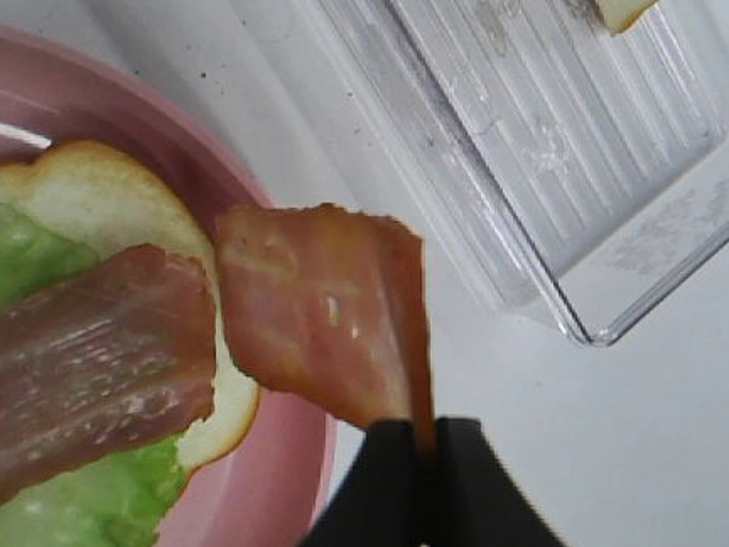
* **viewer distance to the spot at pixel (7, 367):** 212 mm
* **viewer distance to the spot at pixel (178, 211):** 234 mm
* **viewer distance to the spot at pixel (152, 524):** 229 mm
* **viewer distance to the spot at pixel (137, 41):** 252 mm
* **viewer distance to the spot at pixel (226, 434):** 238 mm
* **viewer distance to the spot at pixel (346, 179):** 276 mm
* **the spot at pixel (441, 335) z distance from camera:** 290 mm
